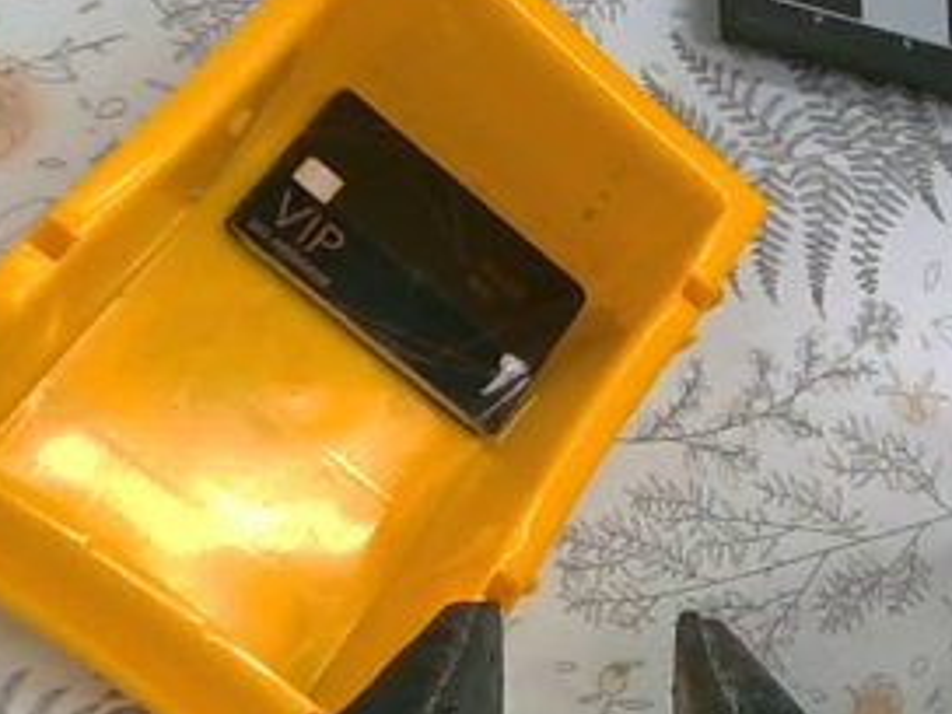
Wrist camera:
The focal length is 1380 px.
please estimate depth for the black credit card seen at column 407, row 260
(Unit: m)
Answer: Roughly 0.372 metres.
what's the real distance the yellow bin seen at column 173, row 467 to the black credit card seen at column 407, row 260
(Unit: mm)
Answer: About 84 millimetres apart.
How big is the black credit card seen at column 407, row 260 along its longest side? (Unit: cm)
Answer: Roughly 8.8 centimetres.
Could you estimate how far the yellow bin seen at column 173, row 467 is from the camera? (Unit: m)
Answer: It's about 0.340 metres away.
